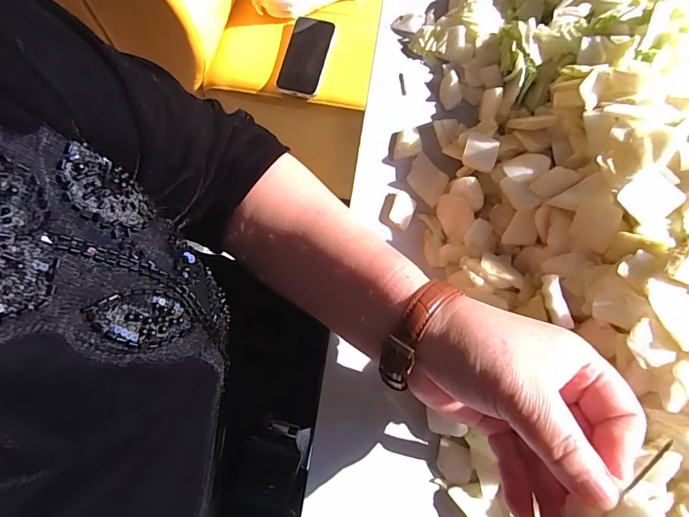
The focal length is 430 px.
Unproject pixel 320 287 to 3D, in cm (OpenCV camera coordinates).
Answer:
(-1.5, 1.8, 27.2)

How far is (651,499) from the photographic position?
244 millimetres

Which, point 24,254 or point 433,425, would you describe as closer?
point 24,254

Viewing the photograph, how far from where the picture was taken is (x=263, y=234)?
28.9 cm

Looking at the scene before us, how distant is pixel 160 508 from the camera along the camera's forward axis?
0.20 metres

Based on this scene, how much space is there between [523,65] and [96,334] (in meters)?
0.35

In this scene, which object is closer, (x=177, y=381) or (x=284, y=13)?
(x=177, y=381)

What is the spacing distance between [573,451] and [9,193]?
0.24m

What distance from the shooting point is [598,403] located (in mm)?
207

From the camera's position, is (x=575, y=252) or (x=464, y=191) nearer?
(x=575, y=252)

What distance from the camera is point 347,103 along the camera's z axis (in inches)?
30.97

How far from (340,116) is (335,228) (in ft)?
1.91

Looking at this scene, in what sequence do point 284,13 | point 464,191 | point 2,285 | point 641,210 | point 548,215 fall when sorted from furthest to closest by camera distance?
1. point 284,13
2. point 464,191
3. point 548,215
4. point 641,210
5. point 2,285

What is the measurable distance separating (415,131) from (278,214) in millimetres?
150

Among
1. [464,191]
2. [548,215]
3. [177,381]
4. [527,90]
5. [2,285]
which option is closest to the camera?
[2,285]

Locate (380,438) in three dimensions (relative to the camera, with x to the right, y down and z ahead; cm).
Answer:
(2.4, 12.1, 29.1)

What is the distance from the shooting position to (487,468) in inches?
10.78

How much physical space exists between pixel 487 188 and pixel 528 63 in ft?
0.37

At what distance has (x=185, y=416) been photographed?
0.21 m

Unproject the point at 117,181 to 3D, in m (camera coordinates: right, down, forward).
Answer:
(-0.104, -0.035, 0.198)

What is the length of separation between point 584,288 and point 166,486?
0.840 feet

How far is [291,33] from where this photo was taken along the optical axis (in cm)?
83.0

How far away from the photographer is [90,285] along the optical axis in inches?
7.02
